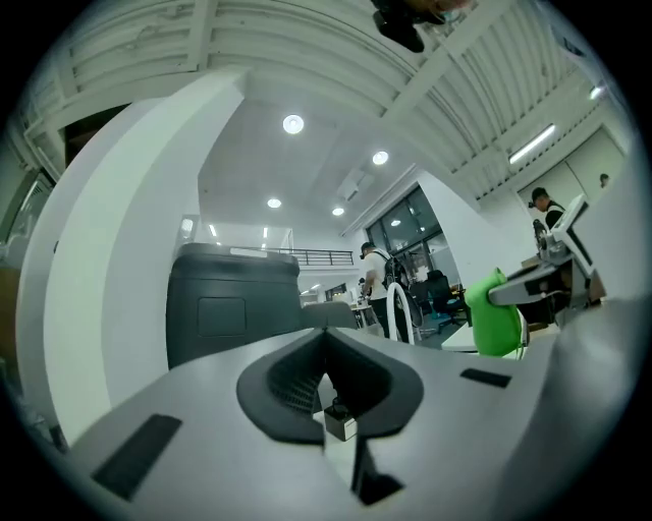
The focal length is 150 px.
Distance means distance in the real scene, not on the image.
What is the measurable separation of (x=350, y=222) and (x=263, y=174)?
13.154ft

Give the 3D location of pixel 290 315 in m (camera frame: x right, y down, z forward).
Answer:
(-0.127, 0.239, 0.565)

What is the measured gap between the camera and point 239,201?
4.686m

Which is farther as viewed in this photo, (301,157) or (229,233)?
(229,233)

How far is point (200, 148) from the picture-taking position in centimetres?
40.8

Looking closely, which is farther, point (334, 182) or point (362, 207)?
point (362, 207)

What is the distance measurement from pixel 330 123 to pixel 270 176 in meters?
2.262

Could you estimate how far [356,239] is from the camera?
22.096ft

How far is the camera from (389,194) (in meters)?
5.060

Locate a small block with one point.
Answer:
[335,419]

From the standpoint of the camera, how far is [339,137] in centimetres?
342.8

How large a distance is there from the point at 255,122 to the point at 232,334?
14.273 ft

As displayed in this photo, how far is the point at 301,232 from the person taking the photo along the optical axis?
20.410 ft

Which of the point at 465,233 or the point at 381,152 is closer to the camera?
the point at 465,233

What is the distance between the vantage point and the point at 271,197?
15.993 ft

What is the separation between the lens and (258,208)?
508.6cm

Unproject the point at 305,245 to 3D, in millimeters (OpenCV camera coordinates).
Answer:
(-729, -370, 6056)

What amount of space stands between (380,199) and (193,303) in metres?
5.902
